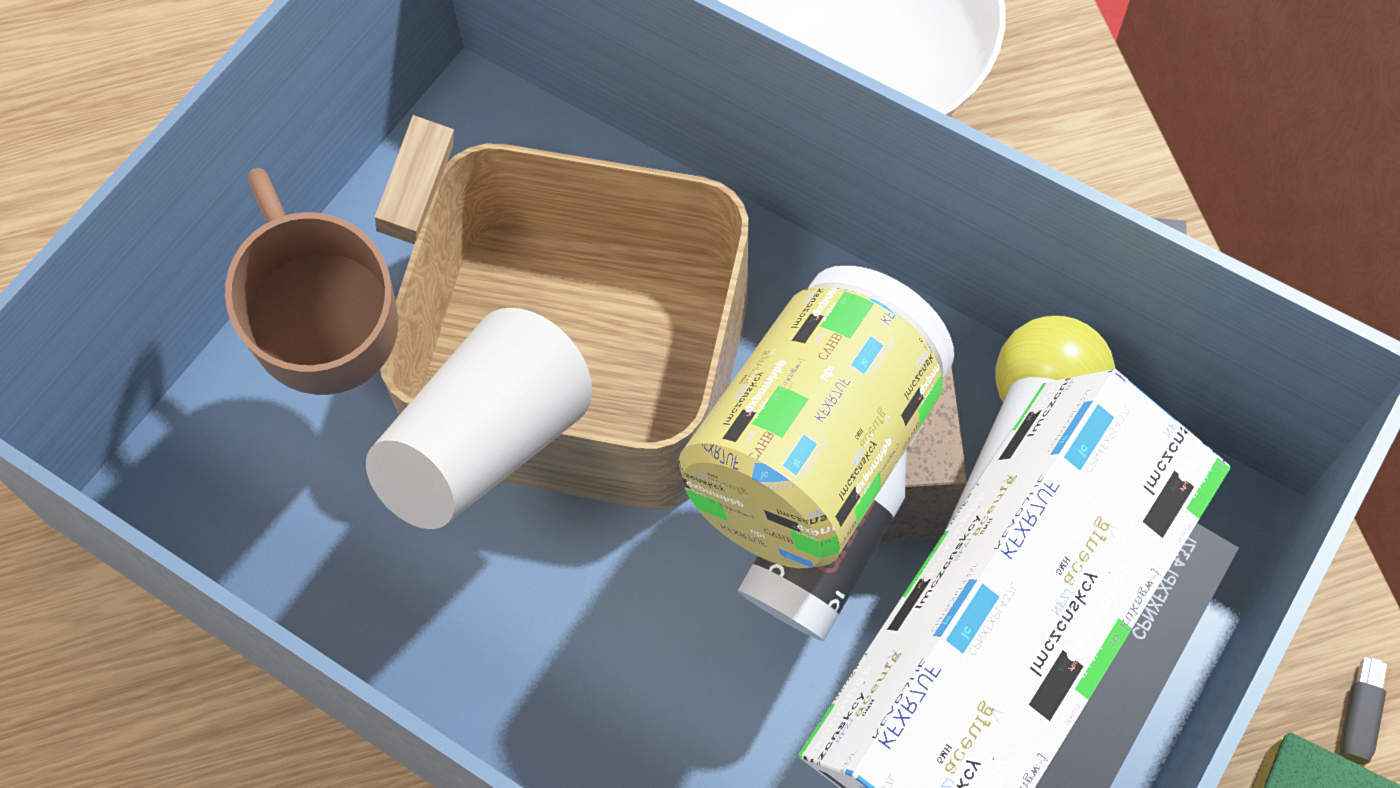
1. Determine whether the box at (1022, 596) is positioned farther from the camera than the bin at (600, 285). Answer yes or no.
No.
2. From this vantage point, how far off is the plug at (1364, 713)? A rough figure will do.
85 cm.
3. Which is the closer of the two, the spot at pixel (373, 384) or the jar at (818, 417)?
The jar at (818, 417).
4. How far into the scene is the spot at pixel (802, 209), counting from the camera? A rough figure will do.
98 cm.
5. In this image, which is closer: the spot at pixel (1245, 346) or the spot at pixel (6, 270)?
The spot at pixel (1245, 346).
